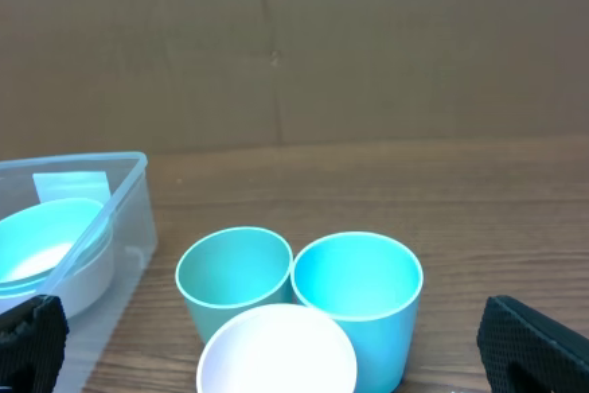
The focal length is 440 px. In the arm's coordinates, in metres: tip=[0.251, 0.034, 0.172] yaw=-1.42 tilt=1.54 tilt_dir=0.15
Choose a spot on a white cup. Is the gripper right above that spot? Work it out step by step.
White cup: at (277, 358)
Going straight down, the gripper lands: below the picture
Gap right in the picture ≈ -0.008 m
Gap up in the picture ≈ 0.085 m
Picture right, in the arm's axes = (cos(yaw), sin(yaw)) = (cos(-1.42), sin(-1.42)) = (0.150, -0.989)
Picture up, in the arm's axes = (-sin(yaw), cos(yaw)) = (0.989, 0.150)
Move = gap right · picture right + gap up · picture up = -0.008 · (0.150, -0.989) + 0.085 · (0.989, 0.150) = (0.083, 0.021) m
New position = tip + move = (0.251, 0.034) + (0.083, 0.021) = (0.334, 0.055) m
Length of the move = √(0.083² + 0.021²) = 0.086 m
Lined up (within 0.02 m)? 0.086 ≥ 0.02, so no
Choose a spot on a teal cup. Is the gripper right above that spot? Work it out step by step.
Teal cup: at (358, 271)
Going straight down, the gripper lands: below the picture
Gap right in the picture ≈ 0.047 m
Gap up in the picture ≈ 0.162 m
Picture right, in the arm's axes = (cos(yaw), sin(yaw)) = (cos(-1.42), sin(-1.42)) = (0.150, -0.989)
Picture up, in the arm's axes = (-sin(yaw), cos(yaw)) = (0.989, 0.150)
Move = gap right · picture right + gap up · picture up = 0.047 · (0.150, -0.989) + 0.162 · (0.989, 0.150) = (0.167, -0.022) m
New position = tip + move = (0.251, 0.034) + (0.167, -0.022) = (0.418, 0.012) m
Length of the move = √(0.167² + (-0.022)²) = 0.168 m
Lined up (within 0.02 m)? 0.168 ≥ 0.02, so no
